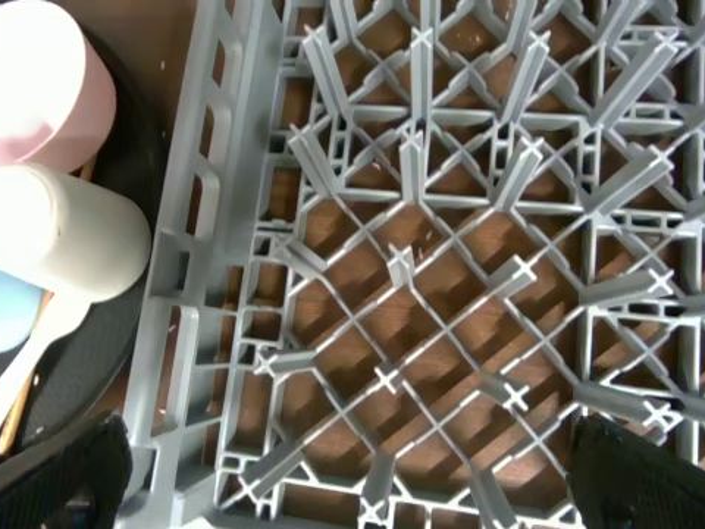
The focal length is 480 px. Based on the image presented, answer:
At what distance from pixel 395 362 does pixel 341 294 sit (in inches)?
2.13

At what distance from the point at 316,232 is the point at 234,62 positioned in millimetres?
112

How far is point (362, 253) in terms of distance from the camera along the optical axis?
0.31 m

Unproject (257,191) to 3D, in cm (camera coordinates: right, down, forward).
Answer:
(-6.1, -4.7, 30.7)

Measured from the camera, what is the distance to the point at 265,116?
30.5cm

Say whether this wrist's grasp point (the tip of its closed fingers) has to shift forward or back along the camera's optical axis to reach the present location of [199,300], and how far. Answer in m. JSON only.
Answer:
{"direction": "forward", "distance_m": 0.154}

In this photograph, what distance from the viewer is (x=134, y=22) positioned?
1.183 feet

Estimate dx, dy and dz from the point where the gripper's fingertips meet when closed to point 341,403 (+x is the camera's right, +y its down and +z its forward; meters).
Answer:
(-0.006, 0.046, 0.184)

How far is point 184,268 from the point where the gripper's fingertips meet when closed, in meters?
0.17

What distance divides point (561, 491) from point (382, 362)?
0.12m

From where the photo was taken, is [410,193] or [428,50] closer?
[428,50]

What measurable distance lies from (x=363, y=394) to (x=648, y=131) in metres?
0.23

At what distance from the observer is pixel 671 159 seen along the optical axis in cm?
28.5

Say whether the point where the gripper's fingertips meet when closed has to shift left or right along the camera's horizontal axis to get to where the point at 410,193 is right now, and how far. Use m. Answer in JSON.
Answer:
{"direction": "right", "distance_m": 0.034}

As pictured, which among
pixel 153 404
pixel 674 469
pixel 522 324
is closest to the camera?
pixel 674 469

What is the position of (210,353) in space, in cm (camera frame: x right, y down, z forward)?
(-8.5, 5.3, 28.6)

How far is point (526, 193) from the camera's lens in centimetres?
29.3

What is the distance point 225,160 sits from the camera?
0.26 metres

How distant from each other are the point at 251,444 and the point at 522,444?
15.9 cm

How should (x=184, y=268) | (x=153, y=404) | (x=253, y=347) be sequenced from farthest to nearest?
1. (x=253, y=347)
2. (x=184, y=268)
3. (x=153, y=404)

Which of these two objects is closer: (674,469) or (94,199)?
(674,469)

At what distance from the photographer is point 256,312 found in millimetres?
304

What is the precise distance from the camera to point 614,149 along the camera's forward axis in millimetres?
287

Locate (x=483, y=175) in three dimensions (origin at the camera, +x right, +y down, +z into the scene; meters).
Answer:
(0.079, -0.053, 0.287)

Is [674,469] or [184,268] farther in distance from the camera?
[184,268]

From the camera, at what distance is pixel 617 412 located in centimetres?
21.0

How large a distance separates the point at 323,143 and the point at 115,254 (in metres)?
0.15
